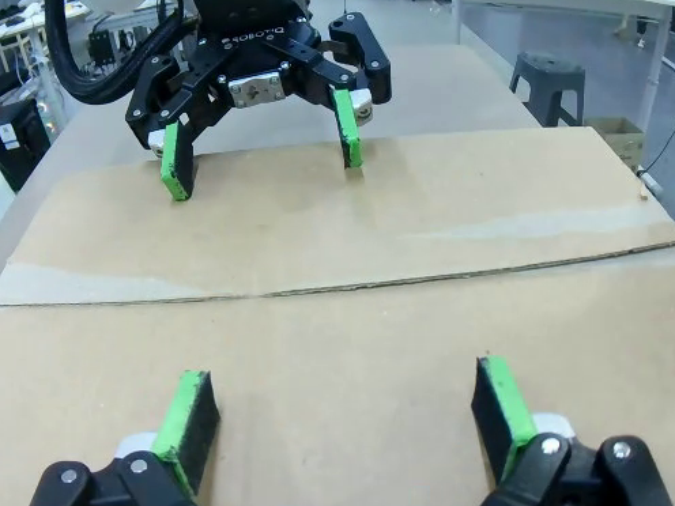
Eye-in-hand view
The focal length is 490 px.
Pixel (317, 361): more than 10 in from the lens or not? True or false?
false
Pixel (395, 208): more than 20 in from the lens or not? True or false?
false
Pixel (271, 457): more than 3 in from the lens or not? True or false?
true
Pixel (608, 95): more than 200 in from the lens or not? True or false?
false
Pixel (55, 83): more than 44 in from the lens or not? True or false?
true
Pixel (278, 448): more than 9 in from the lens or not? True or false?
false
